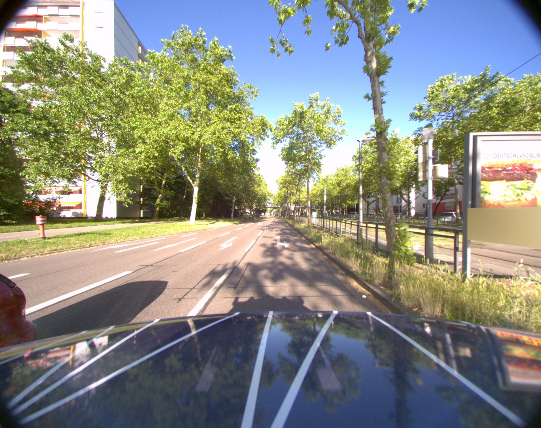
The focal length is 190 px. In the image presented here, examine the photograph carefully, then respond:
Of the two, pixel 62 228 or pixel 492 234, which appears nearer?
pixel 492 234

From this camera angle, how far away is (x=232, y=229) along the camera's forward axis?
21256 millimetres

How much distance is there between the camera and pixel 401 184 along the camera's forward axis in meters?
4.13

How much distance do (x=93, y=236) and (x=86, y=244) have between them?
2313mm

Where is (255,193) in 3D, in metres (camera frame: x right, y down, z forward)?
(-4.36, -6.14, 51.50)

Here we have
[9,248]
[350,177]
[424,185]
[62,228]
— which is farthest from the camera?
[350,177]

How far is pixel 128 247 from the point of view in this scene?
10.8 m

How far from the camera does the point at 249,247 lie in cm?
976

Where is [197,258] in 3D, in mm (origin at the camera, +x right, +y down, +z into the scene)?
(-3007, 1709, 7684)

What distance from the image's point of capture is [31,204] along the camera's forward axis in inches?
684

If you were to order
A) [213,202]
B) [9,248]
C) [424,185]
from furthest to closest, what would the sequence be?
1. [213,202]
2. [9,248]
3. [424,185]

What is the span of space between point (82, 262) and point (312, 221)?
1535cm

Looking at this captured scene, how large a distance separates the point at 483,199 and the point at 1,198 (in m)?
24.8

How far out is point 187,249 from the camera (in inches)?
389

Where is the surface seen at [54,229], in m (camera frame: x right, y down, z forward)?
(-16.71, 1.01, 14.61)

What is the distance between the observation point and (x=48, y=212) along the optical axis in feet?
57.3

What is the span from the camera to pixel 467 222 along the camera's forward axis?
325 cm

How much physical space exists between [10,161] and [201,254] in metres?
17.7

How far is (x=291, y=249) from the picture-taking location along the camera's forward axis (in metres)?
9.03

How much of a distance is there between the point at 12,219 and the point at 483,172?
24.6 metres

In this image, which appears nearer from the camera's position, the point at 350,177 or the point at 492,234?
the point at 492,234

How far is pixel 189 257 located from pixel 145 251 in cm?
316

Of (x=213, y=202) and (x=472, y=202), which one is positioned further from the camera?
(x=213, y=202)
